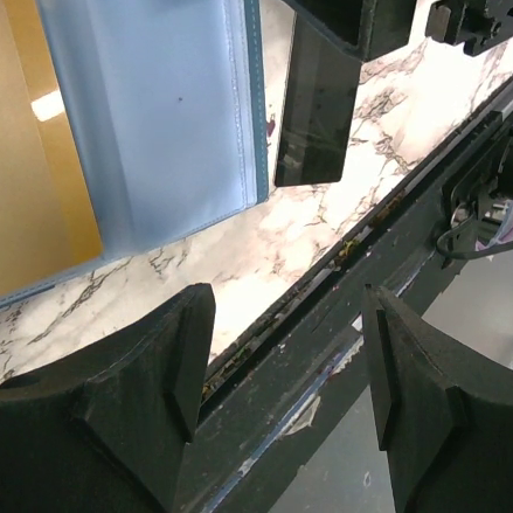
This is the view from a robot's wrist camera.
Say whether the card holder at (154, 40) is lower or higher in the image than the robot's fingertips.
Higher.

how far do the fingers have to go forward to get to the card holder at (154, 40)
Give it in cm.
~6.3 cm.

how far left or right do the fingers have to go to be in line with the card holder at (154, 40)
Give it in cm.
4.3 cm to the left.

